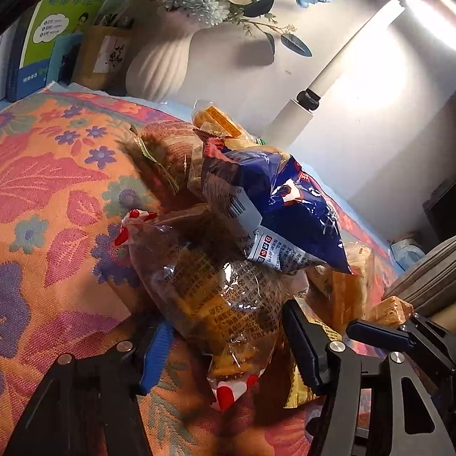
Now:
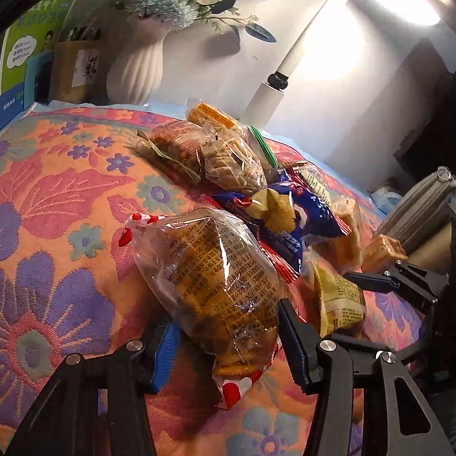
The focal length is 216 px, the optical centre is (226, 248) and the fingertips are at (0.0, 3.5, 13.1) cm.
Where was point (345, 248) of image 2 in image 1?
[346, 306]
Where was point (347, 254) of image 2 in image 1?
[346, 315]
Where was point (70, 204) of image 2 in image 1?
[33, 190]
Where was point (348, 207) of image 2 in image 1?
[360, 258]
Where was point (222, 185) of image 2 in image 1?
[204, 199]
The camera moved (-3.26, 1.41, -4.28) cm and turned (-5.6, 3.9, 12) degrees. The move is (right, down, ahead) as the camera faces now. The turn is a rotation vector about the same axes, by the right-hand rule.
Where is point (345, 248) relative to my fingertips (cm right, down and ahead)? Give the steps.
Match in image 1: (346, 306)
Lens distortion: too large to triangulate
Depth by eye ~ 21.7 cm
Right of the camera ~ 13.4 cm
Down from the camera ~ 0.0 cm
From the fingertips = (right, down, depth) - fingertips = (13.4, 0.0, 21.7) - (0.0, 3.5, 13.1) = (13.4, -3.5, 8.6) cm
Between the fingers? no
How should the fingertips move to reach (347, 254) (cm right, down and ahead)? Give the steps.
Match in image 1: (346, 315)
Lens distortion: too large to triangulate
Depth by eye ~ 21.9 cm
Right of the camera ~ 13.7 cm
Down from the camera ~ 0.7 cm
From the fingertips = (right, down, depth) - fingertips = (13.7, 0.7, 21.9) - (0.0, 3.5, 13.1) = (13.7, -2.8, 8.8) cm
Between the fingers? no
